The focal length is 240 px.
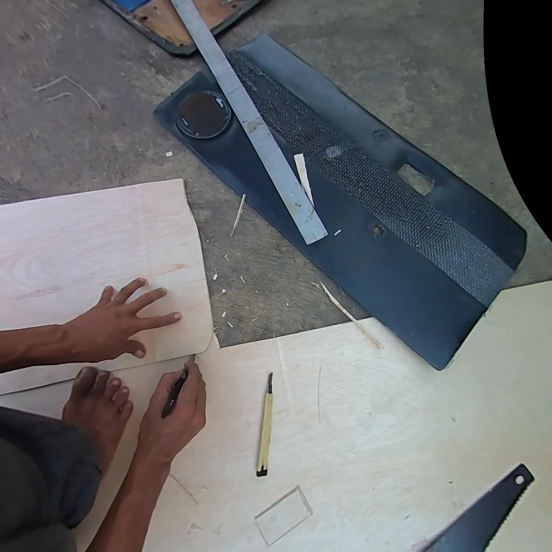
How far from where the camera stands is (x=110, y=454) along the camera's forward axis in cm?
39.1

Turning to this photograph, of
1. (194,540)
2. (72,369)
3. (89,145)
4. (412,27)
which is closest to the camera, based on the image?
(194,540)

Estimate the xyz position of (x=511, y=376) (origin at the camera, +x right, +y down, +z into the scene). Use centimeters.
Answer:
(45.4, 19.4, 46.0)

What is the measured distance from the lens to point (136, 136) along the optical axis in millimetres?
547

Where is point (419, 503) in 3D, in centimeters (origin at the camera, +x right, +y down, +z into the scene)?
(24.6, 39.1, 41.1)

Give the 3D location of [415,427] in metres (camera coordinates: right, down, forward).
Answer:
(0.255, 0.277, 0.438)

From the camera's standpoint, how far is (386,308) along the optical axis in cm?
48.5

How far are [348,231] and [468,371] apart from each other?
35.6 cm

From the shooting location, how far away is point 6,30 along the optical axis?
0.60m

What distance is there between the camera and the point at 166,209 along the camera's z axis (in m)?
0.50

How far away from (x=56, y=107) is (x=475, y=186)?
982 millimetres

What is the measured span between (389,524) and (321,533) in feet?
0.38

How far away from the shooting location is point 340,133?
1.822 ft

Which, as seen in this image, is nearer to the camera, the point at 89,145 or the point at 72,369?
the point at 72,369

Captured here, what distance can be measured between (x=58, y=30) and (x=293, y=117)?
649 millimetres

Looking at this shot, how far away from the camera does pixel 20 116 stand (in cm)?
54.8

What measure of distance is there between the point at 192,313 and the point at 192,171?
1.051 ft

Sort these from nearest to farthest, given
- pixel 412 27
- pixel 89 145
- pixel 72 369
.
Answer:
1. pixel 72 369
2. pixel 89 145
3. pixel 412 27

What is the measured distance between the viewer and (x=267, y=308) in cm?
48.4

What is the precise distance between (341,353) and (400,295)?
0.556 ft

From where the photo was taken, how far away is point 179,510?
15.82 inches

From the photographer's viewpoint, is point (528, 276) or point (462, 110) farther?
point (462, 110)
